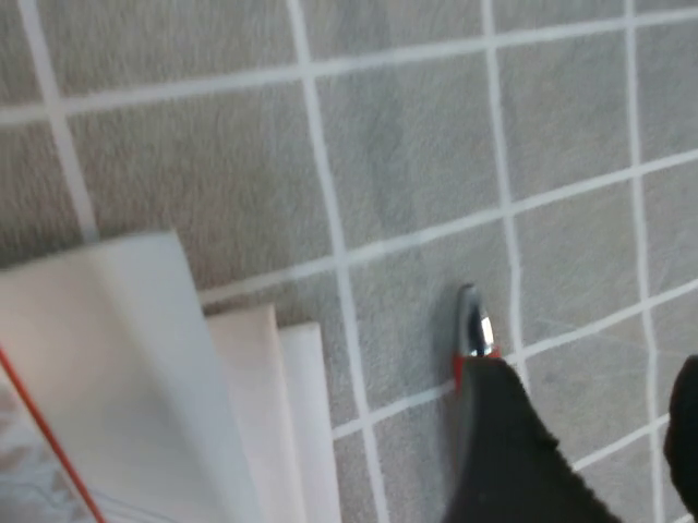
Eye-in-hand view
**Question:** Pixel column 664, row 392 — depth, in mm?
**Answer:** 196 millimetres

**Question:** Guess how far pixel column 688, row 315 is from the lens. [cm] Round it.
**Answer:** 20 centimetres

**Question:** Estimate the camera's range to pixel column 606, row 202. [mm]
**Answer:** 176 millimetres

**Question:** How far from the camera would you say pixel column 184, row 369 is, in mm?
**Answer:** 109 millimetres

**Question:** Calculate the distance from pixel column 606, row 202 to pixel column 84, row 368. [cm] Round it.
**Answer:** 14 centimetres

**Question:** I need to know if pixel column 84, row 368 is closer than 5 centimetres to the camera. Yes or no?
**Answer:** no

